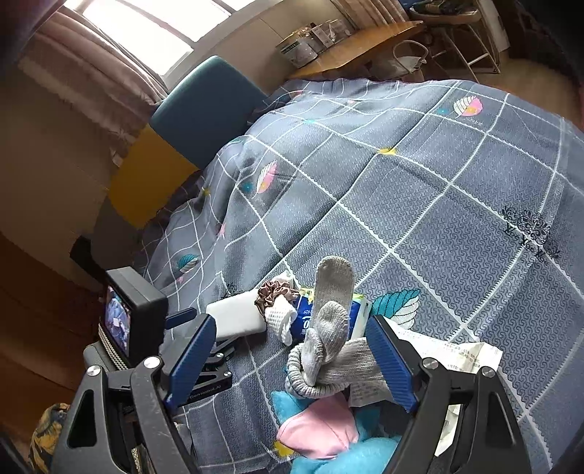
camera depth of pixel (161, 114): 62.6 centimetres.
distance camera to pixel (363, 142): 28.2 centimetres.
pixel (418, 123) observed depth: 24.8 centimetres.
which nearer pixel (381, 229) or pixel (291, 367): Pixel (291, 367).
line length pixel (161, 114) to pixel (168, 258): 56.8 centimetres.
pixel (168, 258) depth value: 57.1 centimetres.
pixel (481, 289) camera range: 13.6 centimetres.
